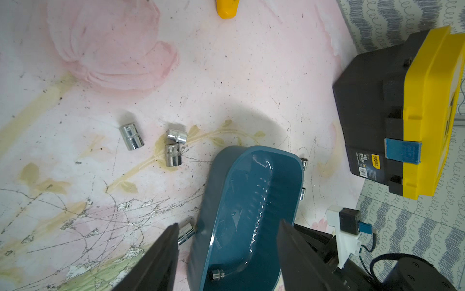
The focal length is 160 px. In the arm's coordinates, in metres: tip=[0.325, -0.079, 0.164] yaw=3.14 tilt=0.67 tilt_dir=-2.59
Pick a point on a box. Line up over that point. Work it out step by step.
Box: pixel (251, 201)
Spot straight below the gripper: (167, 169)
Offset right in the image ≈ 0.151 m
Offset up in the image ≈ -0.087 m
Image right, in the arm's axes = (cos(yaw), sin(yaw)) = (cos(3.14), sin(3.14)) = (-1.000, 0.002)
Image up, in the arm's axes = (-sin(yaw), cos(yaw)) = (-0.002, -1.000)
Move = offset right * image right + offset up * image up = 0.151 * (-1.000, 0.002) + (-0.087) * (-0.002, -1.000) = (-0.151, 0.087) m
Goal = tip + move = (0.325, -0.079) + (-0.151, 0.087) = (0.174, 0.008) m
Distance to move = sqrt((-0.151)^2 + 0.087^2) = 0.174 m
Already lined up (within 0.02 m)? 0.174 >= 0.02, so no
